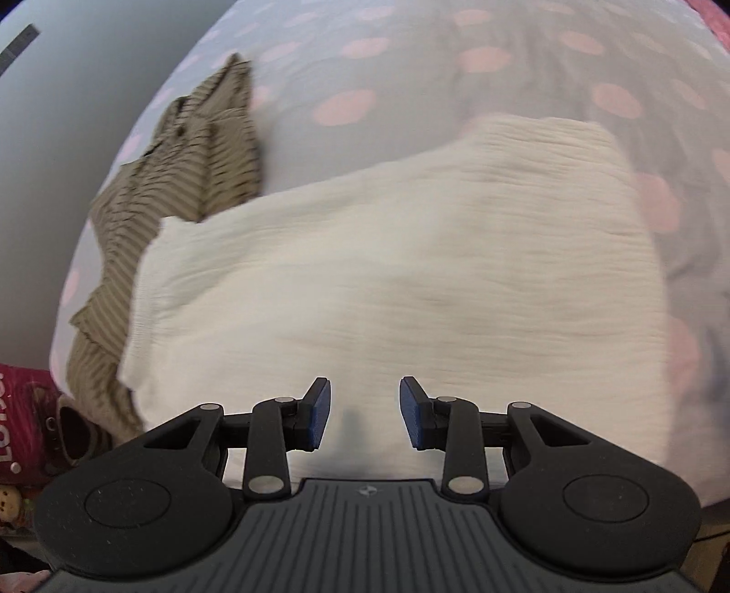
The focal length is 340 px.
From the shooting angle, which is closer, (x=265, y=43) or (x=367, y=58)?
(x=367, y=58)

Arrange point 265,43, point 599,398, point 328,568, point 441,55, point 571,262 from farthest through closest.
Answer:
point 265,43 → point 441,55 → point 571,262 → point 599,398 → point 328,568

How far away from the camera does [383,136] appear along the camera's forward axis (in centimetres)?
32.2

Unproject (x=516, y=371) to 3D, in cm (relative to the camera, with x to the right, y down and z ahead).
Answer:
(10.0, 4.1, 21.6)

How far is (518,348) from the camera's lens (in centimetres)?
22.1

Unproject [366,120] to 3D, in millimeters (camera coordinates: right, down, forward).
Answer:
(-2, -210, 337)

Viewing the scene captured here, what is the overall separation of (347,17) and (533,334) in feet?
2.007

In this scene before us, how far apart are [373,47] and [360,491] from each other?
0.530 metres

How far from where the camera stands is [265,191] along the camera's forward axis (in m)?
0.341

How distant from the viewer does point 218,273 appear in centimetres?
29.5

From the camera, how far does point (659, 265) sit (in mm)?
208

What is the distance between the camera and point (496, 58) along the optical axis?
0.328 metres

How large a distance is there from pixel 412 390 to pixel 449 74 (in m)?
0.385

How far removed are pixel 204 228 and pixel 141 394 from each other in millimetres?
175

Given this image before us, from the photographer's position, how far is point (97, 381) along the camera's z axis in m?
0.314

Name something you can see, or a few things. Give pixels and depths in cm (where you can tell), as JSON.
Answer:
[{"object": "striped shirt", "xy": [191, 173], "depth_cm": 33.1}, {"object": "folded white cloth", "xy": [388, 273]}]

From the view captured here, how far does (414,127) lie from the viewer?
12.46 inches

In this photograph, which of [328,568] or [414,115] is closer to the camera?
[328,568]
